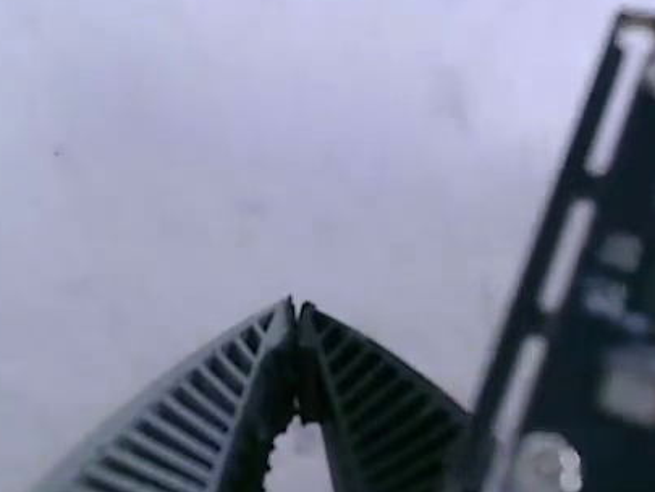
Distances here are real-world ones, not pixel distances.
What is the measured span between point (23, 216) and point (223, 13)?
0.055 meters

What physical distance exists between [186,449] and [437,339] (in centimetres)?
6.1

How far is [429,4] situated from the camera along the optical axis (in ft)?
0.485

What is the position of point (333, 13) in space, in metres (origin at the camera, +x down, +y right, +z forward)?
(-0.047, 0.001, 0.146)

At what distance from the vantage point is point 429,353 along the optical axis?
14.3 cm

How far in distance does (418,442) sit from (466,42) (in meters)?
0.084

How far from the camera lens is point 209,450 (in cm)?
9.9

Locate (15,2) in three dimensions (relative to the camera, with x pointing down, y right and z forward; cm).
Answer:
(-4.7, -6.1, 14.0)

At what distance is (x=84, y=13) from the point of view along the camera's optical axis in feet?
0.462

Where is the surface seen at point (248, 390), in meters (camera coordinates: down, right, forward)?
(0.021, -0.011, 0.108)

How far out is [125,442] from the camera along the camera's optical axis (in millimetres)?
99

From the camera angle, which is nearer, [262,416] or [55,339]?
[262,416]

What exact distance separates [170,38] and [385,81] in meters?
0.044

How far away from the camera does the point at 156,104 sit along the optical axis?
0.141 m

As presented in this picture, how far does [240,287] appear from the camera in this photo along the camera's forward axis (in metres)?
0.139

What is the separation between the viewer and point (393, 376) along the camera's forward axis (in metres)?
0.113

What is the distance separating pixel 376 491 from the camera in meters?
0.094

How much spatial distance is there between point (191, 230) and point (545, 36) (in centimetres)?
8.2

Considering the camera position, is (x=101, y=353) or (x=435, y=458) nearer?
(x=435, y=458)

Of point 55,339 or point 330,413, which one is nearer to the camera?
point 330,413

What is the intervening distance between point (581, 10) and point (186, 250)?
9.4 cm
